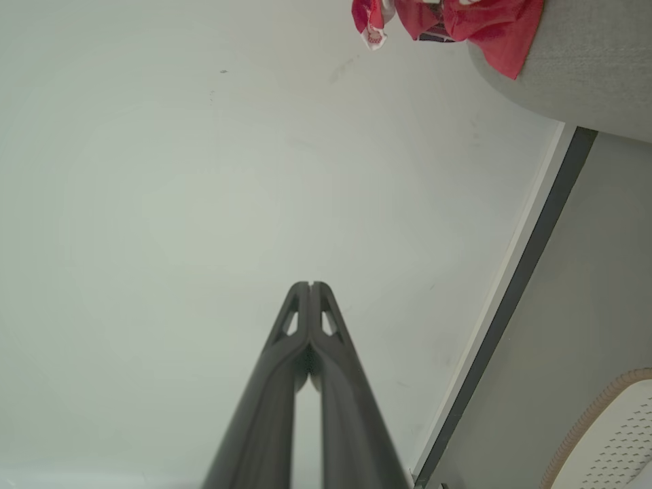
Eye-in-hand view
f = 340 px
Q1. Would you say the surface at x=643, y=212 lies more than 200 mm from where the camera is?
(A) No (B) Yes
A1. (B)

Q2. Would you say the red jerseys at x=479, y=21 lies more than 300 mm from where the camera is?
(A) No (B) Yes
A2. (A)

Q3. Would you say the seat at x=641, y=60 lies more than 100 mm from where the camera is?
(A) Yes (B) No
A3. (A)

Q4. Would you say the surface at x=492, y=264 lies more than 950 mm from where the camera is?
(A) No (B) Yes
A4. (A)

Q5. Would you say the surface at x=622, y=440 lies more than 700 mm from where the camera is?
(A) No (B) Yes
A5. (A)

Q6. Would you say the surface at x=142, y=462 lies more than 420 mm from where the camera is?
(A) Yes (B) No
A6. (A)

